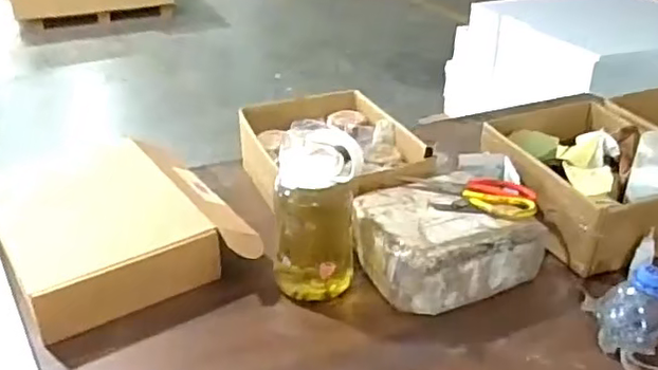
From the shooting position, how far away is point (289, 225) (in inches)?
33.25

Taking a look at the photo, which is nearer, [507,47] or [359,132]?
[359,132]

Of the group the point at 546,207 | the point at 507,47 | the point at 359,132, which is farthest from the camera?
the point at 507,47

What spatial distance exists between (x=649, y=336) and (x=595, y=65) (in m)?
1.418

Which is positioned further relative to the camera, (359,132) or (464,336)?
(359,132)

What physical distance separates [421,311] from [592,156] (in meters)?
0.444

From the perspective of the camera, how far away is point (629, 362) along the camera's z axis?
0.793 meters

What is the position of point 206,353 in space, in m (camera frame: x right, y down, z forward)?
(-0.161, 0.222, 0.842)

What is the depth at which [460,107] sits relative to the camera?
2.753 m

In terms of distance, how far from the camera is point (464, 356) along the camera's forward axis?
0.817 m

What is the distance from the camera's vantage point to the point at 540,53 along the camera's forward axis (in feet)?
7.529

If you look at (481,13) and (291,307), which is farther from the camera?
(481,13)

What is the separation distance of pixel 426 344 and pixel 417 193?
23.0 cm

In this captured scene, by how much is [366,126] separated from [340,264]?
351 millimetres

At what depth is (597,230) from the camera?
2.990ft

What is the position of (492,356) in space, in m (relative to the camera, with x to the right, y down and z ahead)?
(0.207, 0.218, 0.811)

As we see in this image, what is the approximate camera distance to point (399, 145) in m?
1.112

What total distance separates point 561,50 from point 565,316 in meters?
1.550

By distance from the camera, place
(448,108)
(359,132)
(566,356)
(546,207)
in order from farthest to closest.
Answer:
(448,108)
(359,132)
(546,207)
(566,356)

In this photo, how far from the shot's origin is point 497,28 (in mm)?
2503

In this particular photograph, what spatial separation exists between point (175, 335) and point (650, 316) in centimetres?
61.3

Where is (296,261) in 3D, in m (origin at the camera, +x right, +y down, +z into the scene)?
(-0.044, 0.105, 0.876)

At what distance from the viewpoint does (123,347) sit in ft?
2.706
